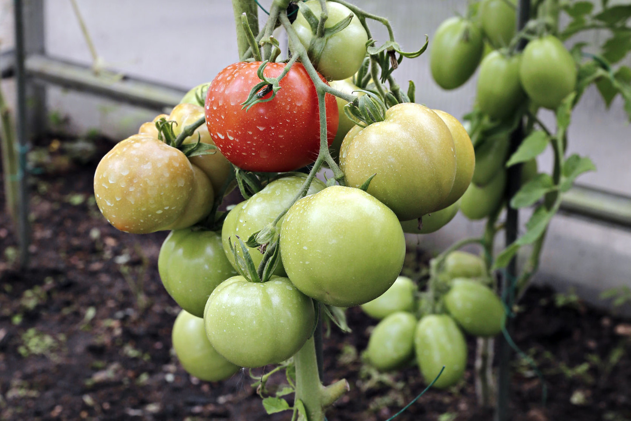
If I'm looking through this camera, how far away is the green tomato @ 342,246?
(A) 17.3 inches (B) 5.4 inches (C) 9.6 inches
A
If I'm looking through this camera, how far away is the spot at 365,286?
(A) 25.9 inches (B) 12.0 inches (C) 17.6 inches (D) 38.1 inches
C
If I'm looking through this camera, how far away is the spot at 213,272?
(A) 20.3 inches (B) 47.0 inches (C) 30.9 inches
A
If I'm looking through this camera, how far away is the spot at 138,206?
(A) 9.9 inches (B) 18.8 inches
B
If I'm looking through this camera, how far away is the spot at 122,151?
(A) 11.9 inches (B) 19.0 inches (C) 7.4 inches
B
